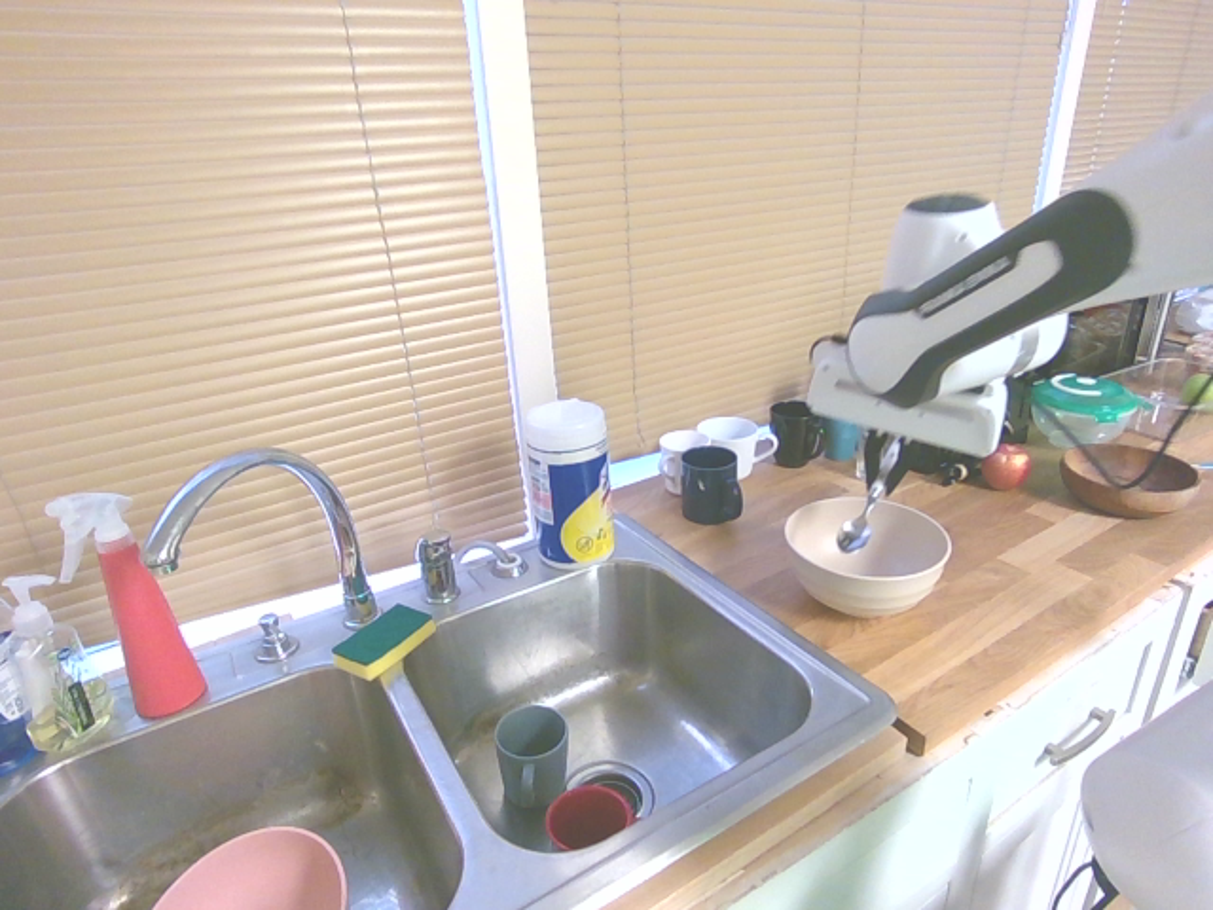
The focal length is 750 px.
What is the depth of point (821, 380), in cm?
82.3
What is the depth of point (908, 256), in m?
0.673
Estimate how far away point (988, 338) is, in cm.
52.4
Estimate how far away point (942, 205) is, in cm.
66.2
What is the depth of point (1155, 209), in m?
0.424
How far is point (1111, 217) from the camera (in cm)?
43.6
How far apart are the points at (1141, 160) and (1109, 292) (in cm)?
7.5
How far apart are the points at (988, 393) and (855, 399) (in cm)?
13.6
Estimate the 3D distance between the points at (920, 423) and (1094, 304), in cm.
32.3
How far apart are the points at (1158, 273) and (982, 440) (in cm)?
34.4
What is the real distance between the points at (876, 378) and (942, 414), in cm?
20.0
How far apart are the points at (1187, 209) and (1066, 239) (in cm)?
5.9
